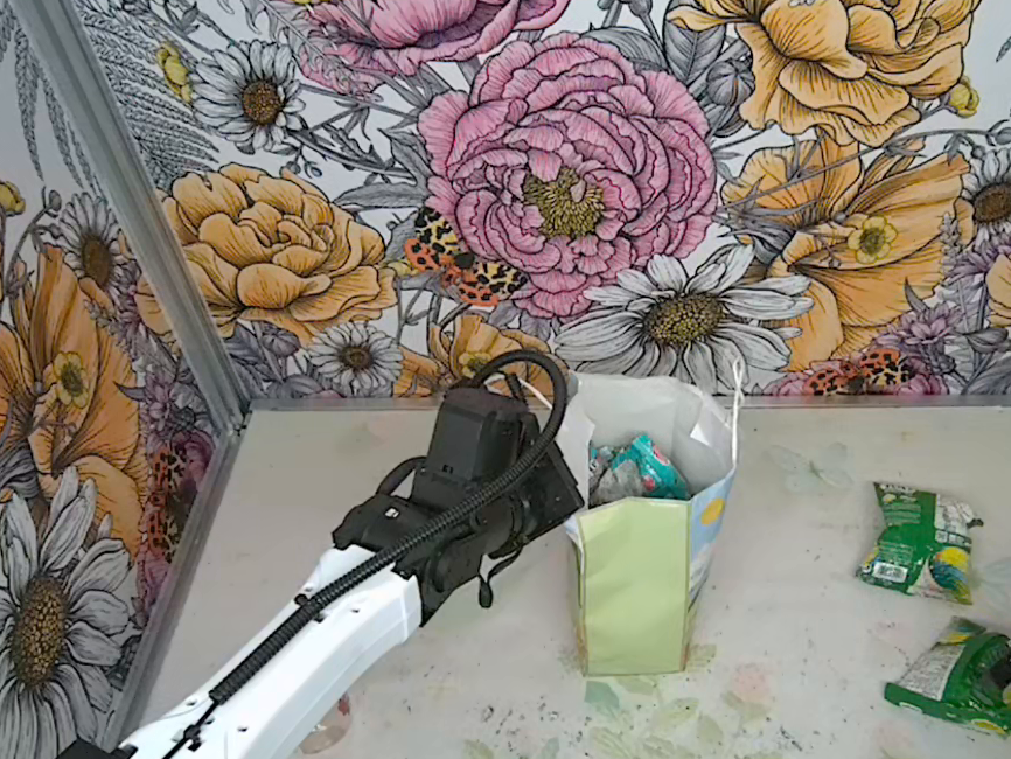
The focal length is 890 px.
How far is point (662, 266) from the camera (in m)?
1.108
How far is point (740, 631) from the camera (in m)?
1.008
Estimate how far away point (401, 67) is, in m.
0.920
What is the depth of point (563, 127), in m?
0.971
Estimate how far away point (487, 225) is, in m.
1.064
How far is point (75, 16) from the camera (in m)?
0.872
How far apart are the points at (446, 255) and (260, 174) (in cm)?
22.3
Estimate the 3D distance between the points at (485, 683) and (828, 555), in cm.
43.8
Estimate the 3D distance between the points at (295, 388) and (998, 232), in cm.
95.2
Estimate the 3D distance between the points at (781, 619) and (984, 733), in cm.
24.2
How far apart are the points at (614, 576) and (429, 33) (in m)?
0.578
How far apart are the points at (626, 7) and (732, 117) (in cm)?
16.4
